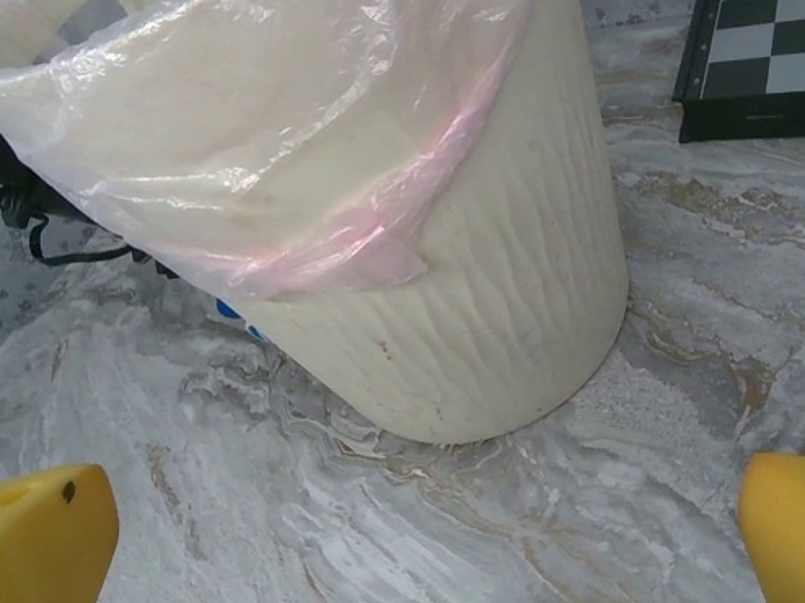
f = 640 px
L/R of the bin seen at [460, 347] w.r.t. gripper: Right
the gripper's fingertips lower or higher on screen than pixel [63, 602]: Higher
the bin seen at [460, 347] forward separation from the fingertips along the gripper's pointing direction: 18.1 centimetres
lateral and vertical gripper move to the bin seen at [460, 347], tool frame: Right: 1.8 centimetres, then down: 9.7 centimetres
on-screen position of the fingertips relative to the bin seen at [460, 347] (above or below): Below
